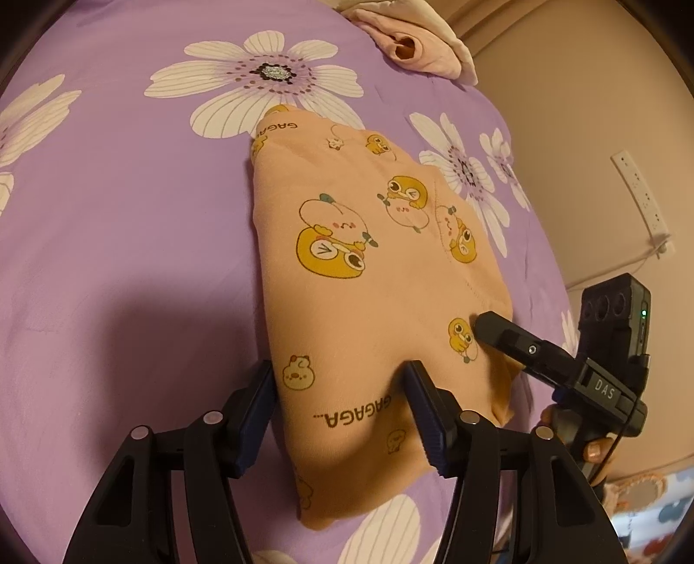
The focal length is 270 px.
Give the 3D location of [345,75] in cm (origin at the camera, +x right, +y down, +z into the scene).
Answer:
(0.0, -28.7, 25.7)

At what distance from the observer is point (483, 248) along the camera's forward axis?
19.7 centimetres

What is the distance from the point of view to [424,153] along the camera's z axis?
0.277 meters

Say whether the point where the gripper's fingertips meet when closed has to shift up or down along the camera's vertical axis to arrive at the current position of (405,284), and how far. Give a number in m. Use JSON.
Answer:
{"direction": "up", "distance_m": 0.042}

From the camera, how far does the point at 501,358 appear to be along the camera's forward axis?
0.157 meters

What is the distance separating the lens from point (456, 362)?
0.433 feet

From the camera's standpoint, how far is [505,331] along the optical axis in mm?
139

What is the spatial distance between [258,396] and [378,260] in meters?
0.083

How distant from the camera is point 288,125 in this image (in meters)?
0.136

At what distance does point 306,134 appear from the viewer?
0.456 ft

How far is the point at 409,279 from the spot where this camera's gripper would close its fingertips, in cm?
5.7

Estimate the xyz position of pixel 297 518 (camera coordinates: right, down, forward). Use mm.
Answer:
(-22, 102, 92)

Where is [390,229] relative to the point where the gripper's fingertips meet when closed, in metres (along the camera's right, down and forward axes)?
(0.027, -0.075, 0.022)

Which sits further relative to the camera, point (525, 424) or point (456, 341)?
point (525, 424)

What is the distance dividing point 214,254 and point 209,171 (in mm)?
59

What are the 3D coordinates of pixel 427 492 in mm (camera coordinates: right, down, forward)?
(51, 122, 130)

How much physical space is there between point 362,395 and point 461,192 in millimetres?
284

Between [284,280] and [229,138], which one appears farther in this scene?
[229,138]

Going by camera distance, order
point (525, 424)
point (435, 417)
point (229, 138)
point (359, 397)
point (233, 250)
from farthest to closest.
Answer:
point (525, 424) > point (229, 138) > point (233, 250) > point (359, 397) > point (435, 417)

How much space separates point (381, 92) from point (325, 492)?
1.347 ft

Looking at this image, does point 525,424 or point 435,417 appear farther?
point 525,424

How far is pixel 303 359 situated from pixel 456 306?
98 mm

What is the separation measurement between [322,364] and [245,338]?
4.3 centimetres

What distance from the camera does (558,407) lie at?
0.150 m

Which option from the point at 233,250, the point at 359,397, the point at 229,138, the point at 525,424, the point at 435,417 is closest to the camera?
the point at 435,417

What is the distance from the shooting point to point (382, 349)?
0.111 metres

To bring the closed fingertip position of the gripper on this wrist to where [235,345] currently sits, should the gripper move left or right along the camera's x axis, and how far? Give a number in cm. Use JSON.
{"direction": "left", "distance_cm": 5.0}
